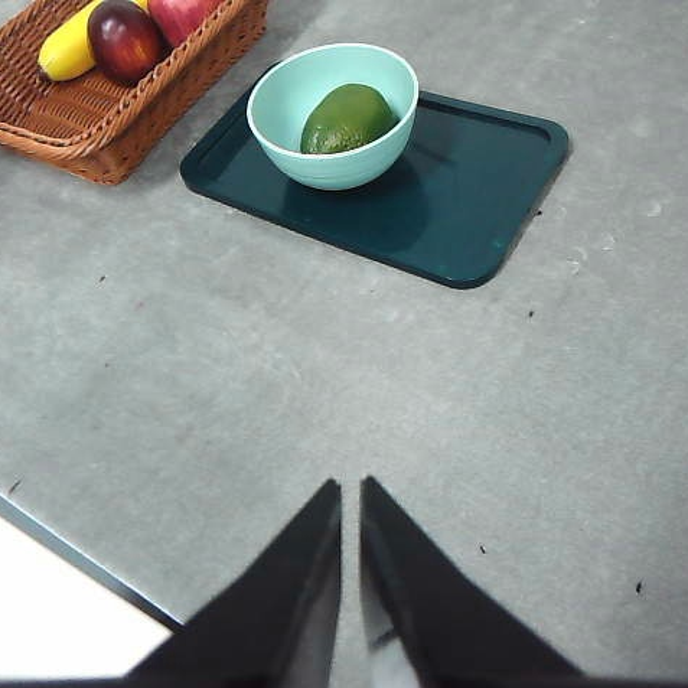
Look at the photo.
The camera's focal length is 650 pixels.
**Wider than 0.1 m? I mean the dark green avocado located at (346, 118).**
No.

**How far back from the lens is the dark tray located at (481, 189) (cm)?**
That's 46.4 cm.

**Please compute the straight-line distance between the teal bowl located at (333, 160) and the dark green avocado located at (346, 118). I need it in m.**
About 0.040 m.

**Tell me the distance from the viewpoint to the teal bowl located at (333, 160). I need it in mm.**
Somewhere near 426 mm.

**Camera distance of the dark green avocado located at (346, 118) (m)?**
Roughly 0.446 m.

